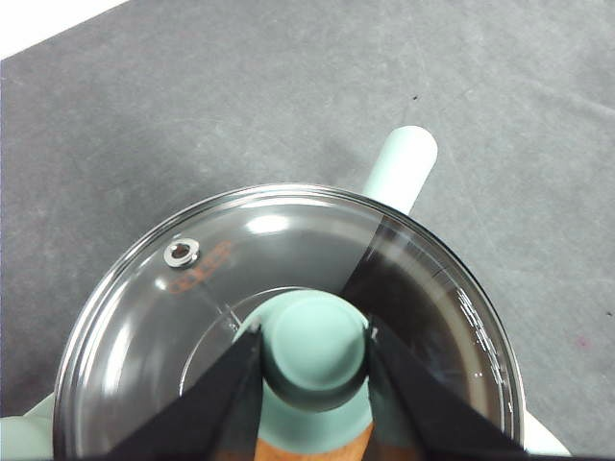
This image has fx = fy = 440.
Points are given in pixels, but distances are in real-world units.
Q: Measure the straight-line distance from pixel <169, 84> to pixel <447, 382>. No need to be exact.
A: About 36 cm, straight-line.
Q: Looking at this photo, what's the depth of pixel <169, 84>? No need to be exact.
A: The camera is 41 cm from pixel <169, 84>.
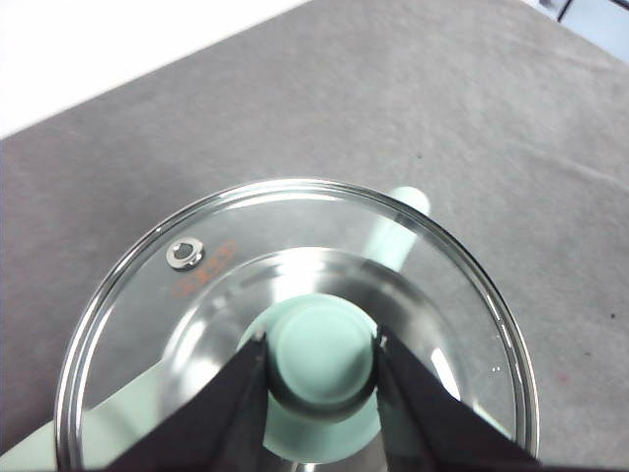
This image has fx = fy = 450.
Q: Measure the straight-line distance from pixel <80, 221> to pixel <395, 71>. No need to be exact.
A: About 40 cm, straight-line.
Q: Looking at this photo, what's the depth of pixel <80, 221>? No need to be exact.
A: The camera is 41 cm from pixel <80, 221>.
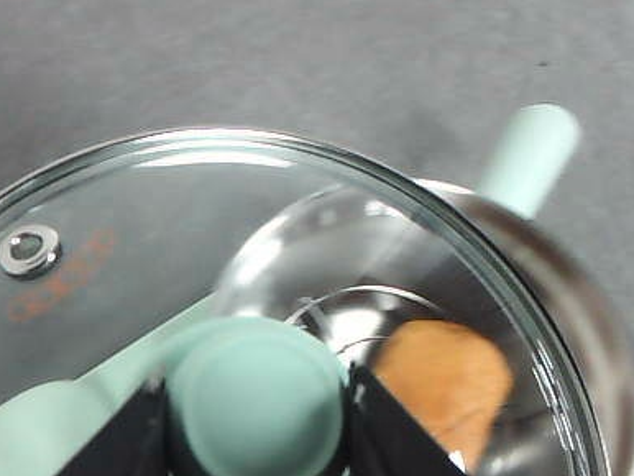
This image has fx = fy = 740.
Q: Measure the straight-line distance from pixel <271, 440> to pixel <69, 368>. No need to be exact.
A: About 9 cm, straight-line.
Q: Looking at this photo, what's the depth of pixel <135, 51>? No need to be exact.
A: The camera is 49 cm from pixel <135, 51>.
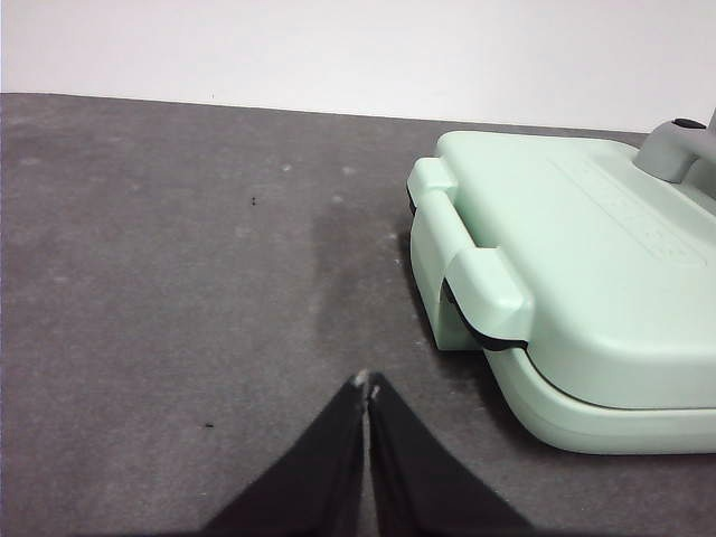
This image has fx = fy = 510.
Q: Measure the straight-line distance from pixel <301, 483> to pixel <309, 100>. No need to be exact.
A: About 66 cm, straight-line.
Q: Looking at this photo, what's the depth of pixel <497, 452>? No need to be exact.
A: The camera is 25 cm from pixel <497, 452>.
